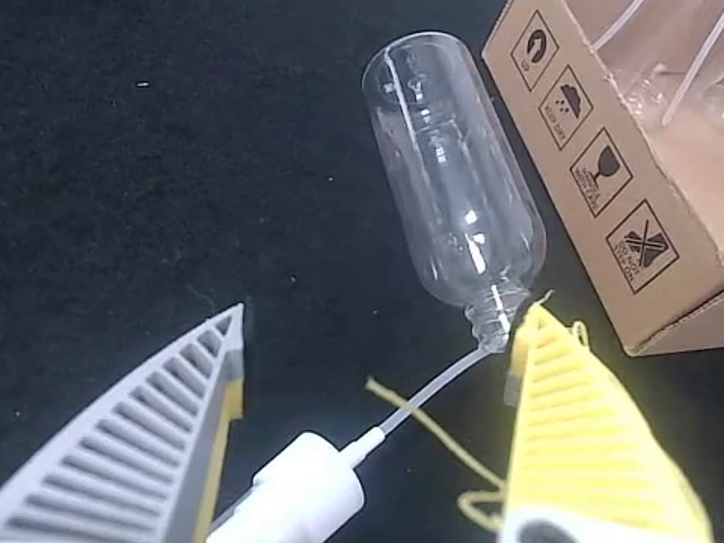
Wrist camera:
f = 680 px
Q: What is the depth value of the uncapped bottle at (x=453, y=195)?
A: 0.217 metres
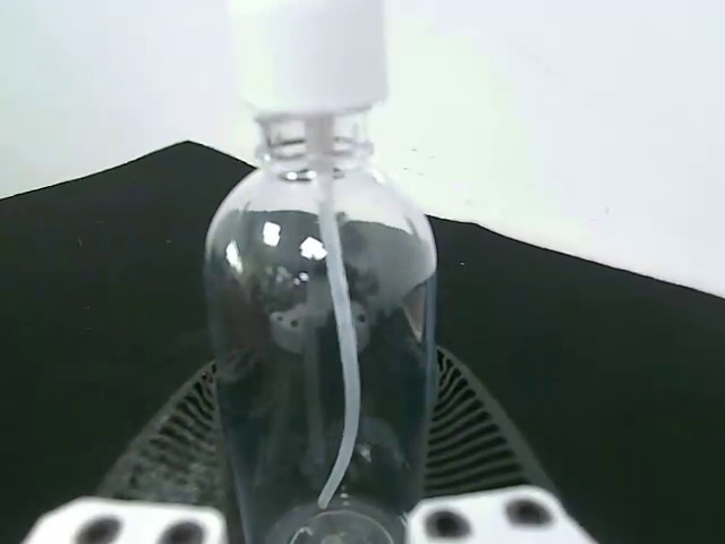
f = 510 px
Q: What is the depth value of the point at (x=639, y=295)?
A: 0.254 metres
